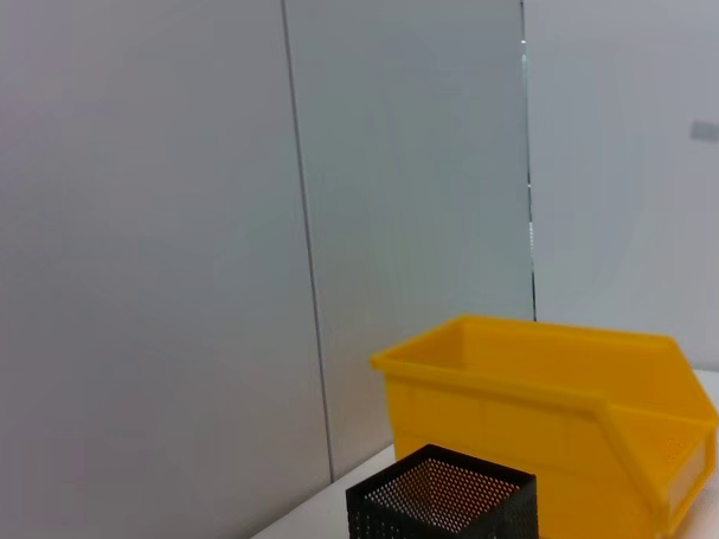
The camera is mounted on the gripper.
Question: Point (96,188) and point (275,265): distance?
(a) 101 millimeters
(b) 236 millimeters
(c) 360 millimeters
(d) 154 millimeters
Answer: d

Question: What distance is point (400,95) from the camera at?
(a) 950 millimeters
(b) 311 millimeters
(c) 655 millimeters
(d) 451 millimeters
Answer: c

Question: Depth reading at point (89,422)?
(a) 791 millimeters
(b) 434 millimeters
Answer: b

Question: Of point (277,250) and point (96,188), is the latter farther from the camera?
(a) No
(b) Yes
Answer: a

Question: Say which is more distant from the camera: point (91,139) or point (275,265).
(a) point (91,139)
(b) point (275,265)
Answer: b

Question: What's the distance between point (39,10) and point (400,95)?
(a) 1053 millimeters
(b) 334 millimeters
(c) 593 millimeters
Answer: b

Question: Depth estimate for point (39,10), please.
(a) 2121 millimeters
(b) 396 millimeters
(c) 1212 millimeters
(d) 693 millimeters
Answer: b

